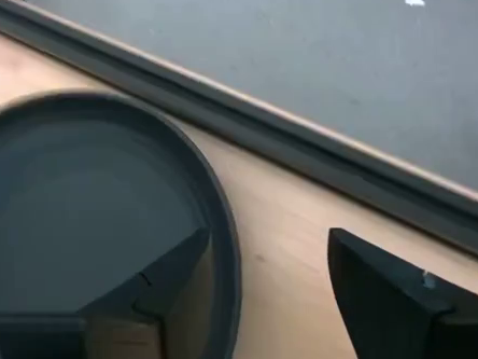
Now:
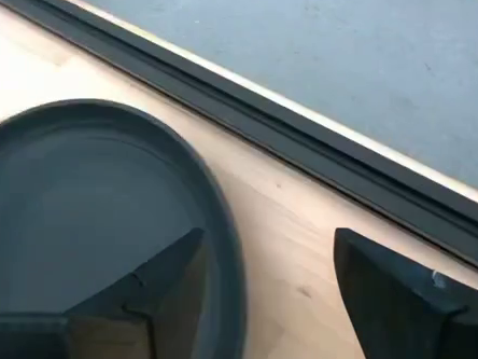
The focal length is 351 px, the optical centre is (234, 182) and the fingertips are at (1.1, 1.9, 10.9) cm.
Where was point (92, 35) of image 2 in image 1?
[49, 38]
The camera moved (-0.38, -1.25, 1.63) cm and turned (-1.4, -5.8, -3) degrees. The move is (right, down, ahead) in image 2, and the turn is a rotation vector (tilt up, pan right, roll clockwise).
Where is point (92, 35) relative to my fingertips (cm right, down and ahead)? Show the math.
Match in image 1: (49, 38)
Lens distortion: small
With the camera's turn undone = (49, 38) rotated by (1.4, 5.8, 3) degrees = (98, 26)
Parallax in y = 26 - 35 = -9 px, too small to triangulate
Estimated depth: about 20.0 cm
Right of the camera: about -8.2 cm
Down from the camera: about -8.5 cm
From the fingertips = (right, down, depth) - fingertips = (-8.2, -8.5, 20.0) - (1.1, 1.9, 10.9) = (-9.3, -10.4, 9.1) cm
If I closed now, would that point be between the fingertips? no
